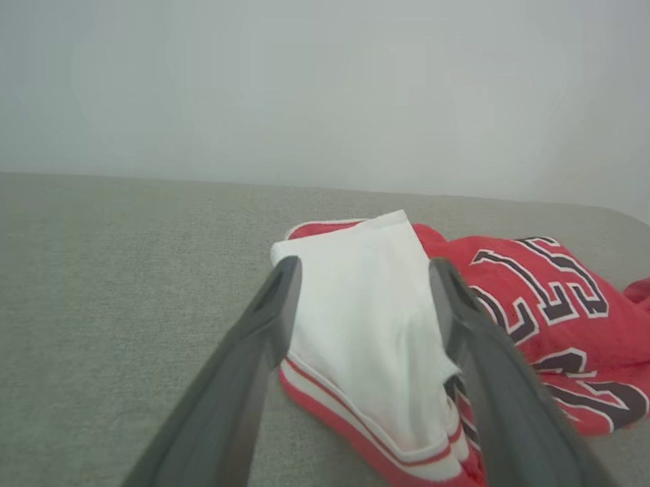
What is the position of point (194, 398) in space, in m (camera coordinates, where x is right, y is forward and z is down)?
(-0.024, 0.063, 0.029)

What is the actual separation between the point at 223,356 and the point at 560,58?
27.19 inches

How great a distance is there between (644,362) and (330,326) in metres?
0.188

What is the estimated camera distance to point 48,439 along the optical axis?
14.3cm

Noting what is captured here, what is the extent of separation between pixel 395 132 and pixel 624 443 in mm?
473

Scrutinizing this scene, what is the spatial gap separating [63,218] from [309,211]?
0.199m

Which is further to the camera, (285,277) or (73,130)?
(73,130)

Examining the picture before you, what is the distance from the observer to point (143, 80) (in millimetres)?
432

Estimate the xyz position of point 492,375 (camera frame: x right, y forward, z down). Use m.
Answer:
(0.034, 0.065, 0.027)

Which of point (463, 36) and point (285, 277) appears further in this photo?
point (463, 36)

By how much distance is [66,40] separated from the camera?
1.291ft

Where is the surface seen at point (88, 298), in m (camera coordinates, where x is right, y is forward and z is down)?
(-0.139, 0.203, 0.032)

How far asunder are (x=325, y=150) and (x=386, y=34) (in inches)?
7.40

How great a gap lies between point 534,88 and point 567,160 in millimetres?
196

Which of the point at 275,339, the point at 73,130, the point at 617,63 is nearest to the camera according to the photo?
the point at 275,339

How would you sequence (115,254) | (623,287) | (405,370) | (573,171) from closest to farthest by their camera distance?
(405,370) < (115,254) < (623,287) < (573,171)

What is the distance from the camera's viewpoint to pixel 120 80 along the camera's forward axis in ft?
1.401

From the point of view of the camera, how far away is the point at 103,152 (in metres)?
0.474

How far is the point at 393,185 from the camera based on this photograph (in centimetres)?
58.9

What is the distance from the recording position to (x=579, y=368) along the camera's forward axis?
6.44 inches

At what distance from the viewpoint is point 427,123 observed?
1.749 ft

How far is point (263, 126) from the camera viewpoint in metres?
0.492

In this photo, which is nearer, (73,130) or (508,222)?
(508,222)
